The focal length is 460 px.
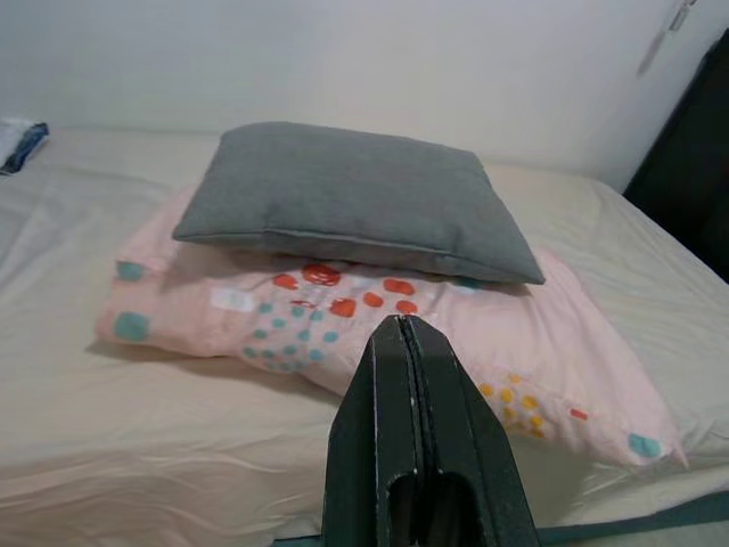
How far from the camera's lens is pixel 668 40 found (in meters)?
1.111

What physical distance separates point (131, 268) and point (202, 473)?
0.781 ft

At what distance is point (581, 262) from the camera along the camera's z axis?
3.139 ft

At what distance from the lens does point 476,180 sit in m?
0.612

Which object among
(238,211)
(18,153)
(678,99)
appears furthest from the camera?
(678,99)

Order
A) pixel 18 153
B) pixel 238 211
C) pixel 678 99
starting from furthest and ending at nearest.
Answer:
pixel 678 99 > pixel 18 153 > pixel 238 211

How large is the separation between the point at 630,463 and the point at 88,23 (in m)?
1.128

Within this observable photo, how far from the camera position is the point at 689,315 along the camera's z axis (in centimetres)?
87.3

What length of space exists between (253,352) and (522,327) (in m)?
0.301

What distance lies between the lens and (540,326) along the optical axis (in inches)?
21.29

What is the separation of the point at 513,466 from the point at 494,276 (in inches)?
19.34

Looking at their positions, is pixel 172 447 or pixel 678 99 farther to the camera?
pixel 678 99

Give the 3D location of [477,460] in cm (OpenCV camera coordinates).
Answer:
(1.7, 2.8, 6.9)

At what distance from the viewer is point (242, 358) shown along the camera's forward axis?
51.3 cm

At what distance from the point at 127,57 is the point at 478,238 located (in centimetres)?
83.8

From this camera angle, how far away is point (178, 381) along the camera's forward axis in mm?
534

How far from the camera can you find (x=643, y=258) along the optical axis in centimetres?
100.5

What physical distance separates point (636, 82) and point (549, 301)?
0.899 metres

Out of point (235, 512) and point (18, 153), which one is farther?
point (18, 153)

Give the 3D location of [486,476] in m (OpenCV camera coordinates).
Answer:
(0.018, 0.030, 0.067)

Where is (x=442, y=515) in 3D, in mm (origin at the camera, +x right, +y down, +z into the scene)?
(12, 37, 69)

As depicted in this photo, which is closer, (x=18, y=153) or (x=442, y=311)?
(x=442, y=311)

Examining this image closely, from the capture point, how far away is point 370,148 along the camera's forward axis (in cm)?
59.0
